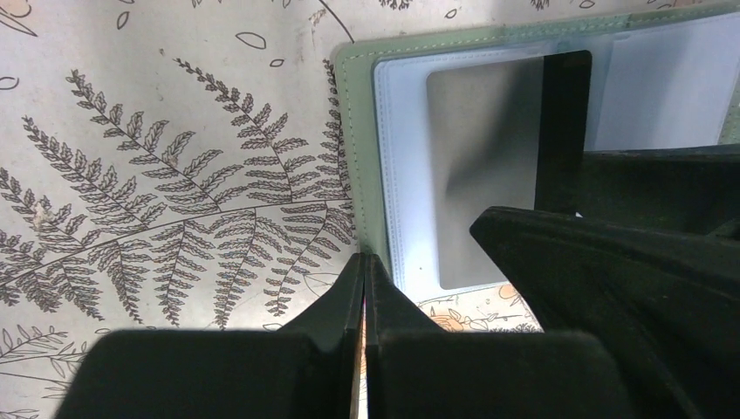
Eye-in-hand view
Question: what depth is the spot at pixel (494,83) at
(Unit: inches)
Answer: Maybe 5.2 in.

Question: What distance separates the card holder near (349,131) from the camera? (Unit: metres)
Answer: The depth is 0.128 m.

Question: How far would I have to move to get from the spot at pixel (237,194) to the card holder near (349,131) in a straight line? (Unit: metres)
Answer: The distance is about 0.044 m.

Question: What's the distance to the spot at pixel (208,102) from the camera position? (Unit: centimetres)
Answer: It's roughly 11.5 cm from the lens.

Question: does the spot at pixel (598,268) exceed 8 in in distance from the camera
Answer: no

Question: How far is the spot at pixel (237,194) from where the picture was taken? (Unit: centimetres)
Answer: Approximately 12.9 cm.

